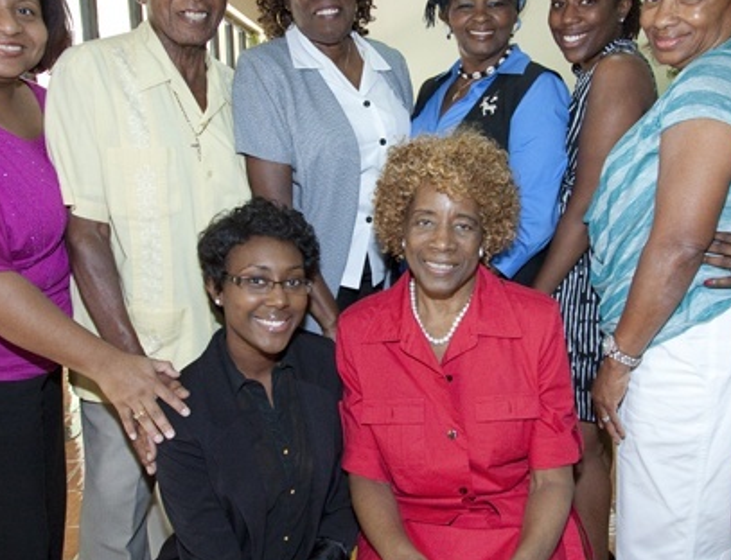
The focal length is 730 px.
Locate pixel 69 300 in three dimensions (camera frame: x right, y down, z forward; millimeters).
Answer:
(-720, 51, 1885)

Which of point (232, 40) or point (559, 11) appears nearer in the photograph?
point (559, 11)

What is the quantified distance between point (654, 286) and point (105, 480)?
4.75 feet

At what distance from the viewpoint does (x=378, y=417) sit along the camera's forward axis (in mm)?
1681

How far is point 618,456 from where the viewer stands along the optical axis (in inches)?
67.7

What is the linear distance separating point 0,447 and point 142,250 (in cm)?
54

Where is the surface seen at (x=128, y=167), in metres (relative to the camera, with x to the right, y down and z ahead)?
(-0.55, -0.27, 1.80)

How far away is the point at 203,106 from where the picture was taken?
196 cm

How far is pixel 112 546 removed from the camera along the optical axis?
1.98m

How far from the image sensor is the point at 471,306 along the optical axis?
1706mm

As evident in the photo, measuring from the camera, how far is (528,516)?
5.25ft

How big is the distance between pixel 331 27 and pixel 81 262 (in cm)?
94

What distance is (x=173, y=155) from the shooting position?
1839 millimetres

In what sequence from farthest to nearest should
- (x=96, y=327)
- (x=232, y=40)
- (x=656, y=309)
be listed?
(x=232, y=40), (x=96, y=327), (x=656, y=309)

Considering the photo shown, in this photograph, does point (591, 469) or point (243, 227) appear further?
point (591, 469)

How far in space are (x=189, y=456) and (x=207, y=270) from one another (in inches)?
16.7

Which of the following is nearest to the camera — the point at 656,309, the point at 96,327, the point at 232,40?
the point at 656,309

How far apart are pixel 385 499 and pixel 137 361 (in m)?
0.63

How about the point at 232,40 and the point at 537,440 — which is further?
the point at 232,40

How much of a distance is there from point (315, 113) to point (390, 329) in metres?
0.67

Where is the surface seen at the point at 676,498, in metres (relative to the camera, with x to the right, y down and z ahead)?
(0.71, 0.50, 1.60)

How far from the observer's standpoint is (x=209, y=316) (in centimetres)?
192

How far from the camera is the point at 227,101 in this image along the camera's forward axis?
6.64ft
